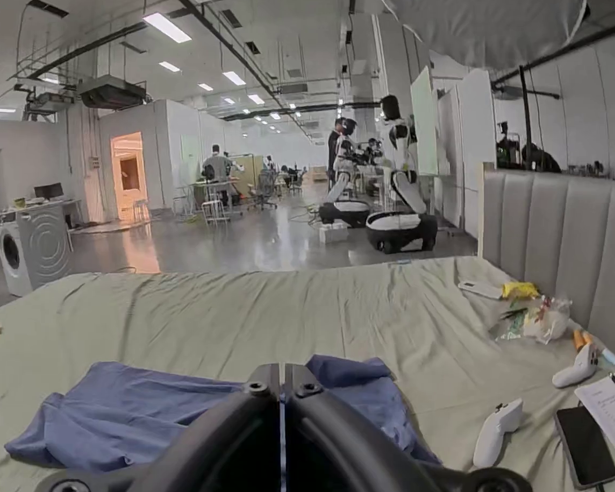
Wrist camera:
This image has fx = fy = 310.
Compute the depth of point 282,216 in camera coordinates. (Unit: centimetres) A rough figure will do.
It's about 557 centimetres away.
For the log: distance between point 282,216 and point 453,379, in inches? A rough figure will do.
204 inches or so.
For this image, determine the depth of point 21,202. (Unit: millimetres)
The depth is 1836 millimetres.
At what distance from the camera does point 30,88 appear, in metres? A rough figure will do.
About 4.51 metres.
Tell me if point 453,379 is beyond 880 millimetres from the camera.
No.
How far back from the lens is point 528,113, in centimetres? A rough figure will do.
Depth: 113 centimetres.
